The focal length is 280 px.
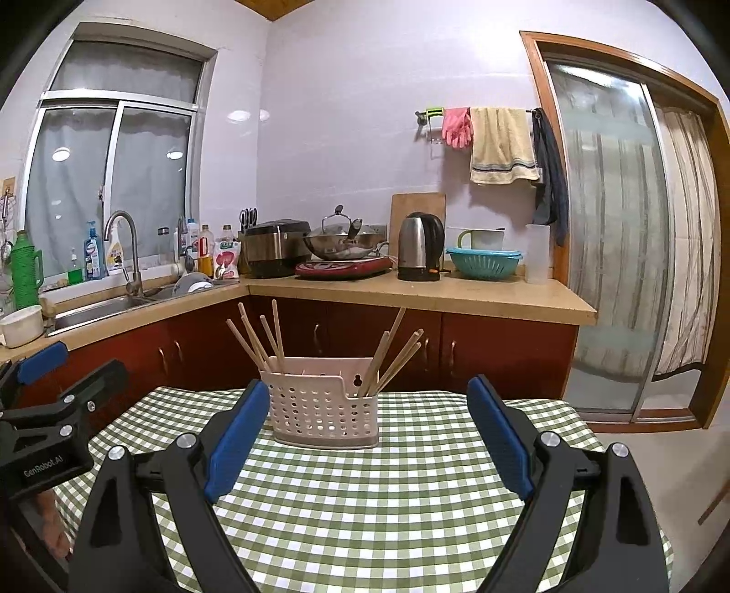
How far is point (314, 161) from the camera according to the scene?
4.609 feet

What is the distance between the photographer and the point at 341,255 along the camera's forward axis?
3.376ft

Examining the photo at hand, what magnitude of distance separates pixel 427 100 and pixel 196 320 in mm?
1368

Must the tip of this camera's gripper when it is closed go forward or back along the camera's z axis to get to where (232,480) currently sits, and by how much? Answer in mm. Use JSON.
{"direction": "back", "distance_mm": 57}

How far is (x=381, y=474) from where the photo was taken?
0.370m

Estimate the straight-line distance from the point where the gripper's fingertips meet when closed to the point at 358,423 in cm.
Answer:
32.5

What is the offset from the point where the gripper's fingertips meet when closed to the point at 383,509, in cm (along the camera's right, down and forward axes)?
(2.1, 23.1, 17.3)

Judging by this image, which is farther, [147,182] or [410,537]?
[147,182]

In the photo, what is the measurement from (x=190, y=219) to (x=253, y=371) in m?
0.971

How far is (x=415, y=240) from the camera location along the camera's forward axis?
35.83 inches

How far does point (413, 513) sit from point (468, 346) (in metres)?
0.484

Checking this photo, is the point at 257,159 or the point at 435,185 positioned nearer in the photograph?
the point at 435,185

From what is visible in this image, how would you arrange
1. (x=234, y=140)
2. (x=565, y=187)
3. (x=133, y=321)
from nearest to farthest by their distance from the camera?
(x=133, y=321) < (x=565, y=187) < (x=234, y=140)

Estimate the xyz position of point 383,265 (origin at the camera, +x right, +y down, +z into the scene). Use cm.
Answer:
(6.3, -16.6, 110.0)

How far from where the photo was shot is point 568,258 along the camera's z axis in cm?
92.3

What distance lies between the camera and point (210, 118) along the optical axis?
3.912 feet

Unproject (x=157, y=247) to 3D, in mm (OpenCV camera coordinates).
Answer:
(-1181, -340, 1233)

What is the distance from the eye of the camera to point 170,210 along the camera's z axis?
1273 millimetres

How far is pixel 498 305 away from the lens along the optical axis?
623mm

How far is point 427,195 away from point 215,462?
1.268 metres

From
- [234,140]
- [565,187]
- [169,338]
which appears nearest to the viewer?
[169,338]

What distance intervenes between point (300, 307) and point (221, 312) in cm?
30.1

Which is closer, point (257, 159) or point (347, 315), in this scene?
point (347, 315)

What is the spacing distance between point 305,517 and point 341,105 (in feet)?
5.547

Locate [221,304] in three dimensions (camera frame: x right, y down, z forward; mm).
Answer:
(-516, -10, 906)

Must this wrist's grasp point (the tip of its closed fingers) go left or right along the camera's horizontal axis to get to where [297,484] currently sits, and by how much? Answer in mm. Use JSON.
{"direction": "left", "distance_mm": 104}

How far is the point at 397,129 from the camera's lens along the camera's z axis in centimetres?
116.3
